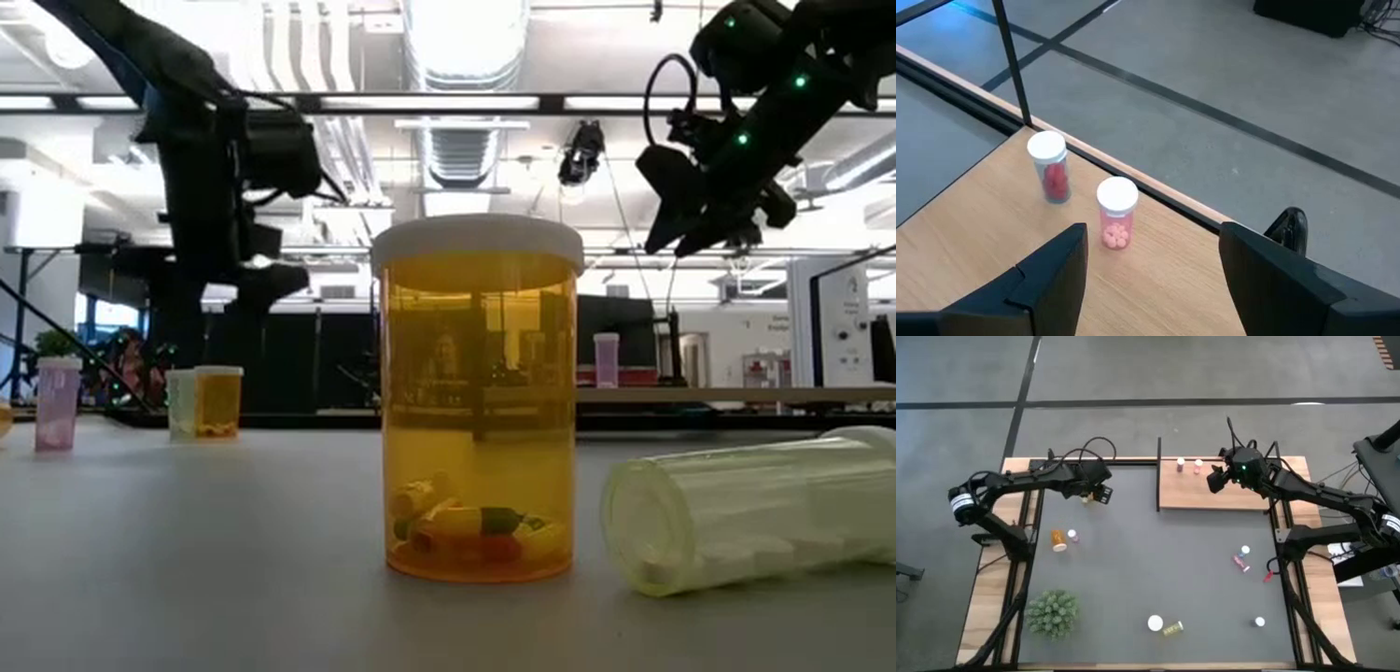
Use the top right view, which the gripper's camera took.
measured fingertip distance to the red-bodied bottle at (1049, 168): 15 cm
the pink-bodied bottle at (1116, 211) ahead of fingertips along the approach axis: 9 cm
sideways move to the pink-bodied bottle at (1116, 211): left by 2 cm
